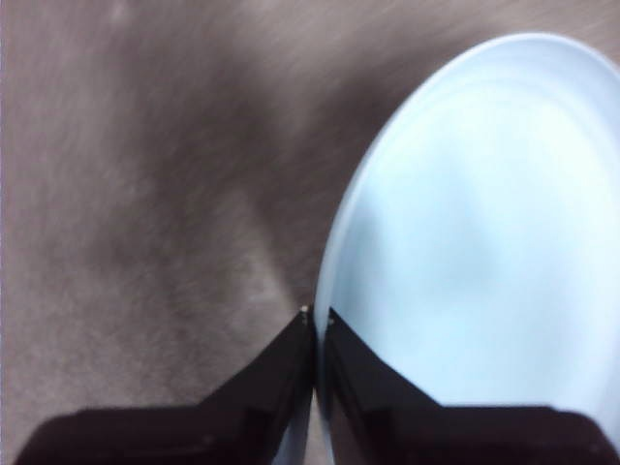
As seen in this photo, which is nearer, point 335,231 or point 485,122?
point 335,231

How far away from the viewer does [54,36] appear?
0.219 m

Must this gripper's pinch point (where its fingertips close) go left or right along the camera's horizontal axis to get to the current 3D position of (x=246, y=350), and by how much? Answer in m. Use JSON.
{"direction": "left", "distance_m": 0.033}

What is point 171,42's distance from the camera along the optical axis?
0.733 ft

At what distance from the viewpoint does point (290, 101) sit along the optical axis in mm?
224

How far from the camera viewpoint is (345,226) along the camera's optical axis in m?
0.122

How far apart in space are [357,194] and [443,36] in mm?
154

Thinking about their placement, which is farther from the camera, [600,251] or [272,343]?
[600,251]

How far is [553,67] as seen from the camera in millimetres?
171

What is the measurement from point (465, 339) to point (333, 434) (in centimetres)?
9.3

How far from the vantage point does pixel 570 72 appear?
0.175 meters

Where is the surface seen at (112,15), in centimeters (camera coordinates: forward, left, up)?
(22.3, 10.3, 11.0)

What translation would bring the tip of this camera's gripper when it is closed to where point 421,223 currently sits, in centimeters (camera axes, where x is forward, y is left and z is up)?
(3.1, -3.9, 3.1)

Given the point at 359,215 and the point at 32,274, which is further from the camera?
the point at 32,274

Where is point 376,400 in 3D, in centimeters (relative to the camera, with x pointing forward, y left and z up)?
(8.0, -1.1, -3.0)

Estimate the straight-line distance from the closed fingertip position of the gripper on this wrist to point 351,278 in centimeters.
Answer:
2.2

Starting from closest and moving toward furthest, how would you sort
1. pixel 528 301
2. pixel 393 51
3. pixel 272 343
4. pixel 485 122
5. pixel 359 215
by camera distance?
1. pixel 272 343
2. pixel 359 215
3. pixel 485 122
4. pixel 528 301
5. pixel 393 51

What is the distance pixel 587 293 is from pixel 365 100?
0.143 meters

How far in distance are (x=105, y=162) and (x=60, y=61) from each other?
0.184 feet

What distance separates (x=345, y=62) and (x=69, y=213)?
0.155m

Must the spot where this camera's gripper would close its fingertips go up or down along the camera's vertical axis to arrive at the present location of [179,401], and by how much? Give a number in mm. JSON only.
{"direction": "down", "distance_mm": 51}

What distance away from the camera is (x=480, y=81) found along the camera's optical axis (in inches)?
6.40

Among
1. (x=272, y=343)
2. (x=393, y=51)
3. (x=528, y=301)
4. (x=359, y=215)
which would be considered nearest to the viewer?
(x=272, y=343)

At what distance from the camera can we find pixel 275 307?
0.210m

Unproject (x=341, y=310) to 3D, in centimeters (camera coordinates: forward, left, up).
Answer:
(14.6, -0.8, -2.6)

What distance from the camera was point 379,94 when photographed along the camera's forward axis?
0.227 meters
